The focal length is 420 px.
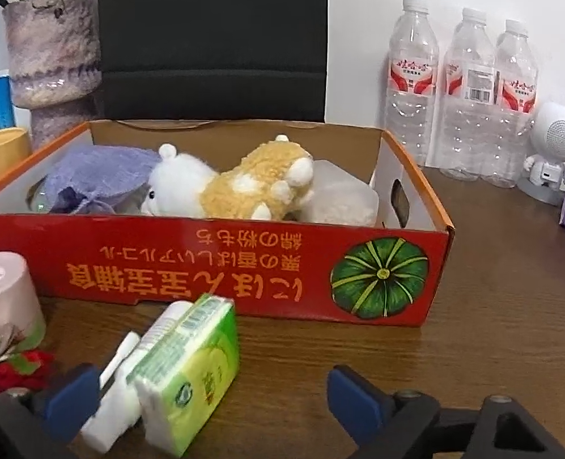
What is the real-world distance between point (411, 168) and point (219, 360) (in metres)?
0.223

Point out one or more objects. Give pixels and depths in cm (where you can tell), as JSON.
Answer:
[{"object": "clear plastic tub", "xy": [345, 198]}, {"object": "red box", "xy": [211, 270], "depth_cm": 24.9}, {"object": "white bottle", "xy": [118, 385]}, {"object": "purple pouch", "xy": [96, 175], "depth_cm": 31.5}, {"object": "green tissue pack", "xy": [190, 374], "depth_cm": 16.6}]

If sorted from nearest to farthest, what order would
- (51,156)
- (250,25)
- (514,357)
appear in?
(514,357)
(51,156)
(250,25)

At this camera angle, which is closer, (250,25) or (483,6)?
(250,25)

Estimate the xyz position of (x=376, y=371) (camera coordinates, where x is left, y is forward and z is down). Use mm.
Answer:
(-56, 231, 80)

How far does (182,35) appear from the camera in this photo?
0.414 m

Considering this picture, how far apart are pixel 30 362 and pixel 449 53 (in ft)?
1.813

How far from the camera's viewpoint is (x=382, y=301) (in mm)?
254

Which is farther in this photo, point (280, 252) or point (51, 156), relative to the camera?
point (51, 156)

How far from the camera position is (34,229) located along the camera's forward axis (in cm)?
23.9

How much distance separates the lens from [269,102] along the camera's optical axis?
44.1 cm

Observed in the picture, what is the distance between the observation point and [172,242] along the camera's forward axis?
24.0 cm

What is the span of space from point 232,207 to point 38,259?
0.140m

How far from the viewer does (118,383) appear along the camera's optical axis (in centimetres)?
18.0

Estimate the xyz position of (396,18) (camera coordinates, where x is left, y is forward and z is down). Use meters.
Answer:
(-0.159, 0.494, -0.278)

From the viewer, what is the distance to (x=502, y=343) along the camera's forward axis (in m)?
0.255

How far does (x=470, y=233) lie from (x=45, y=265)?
0.382 m

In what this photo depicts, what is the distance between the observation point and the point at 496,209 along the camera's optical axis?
45.7 centimetres
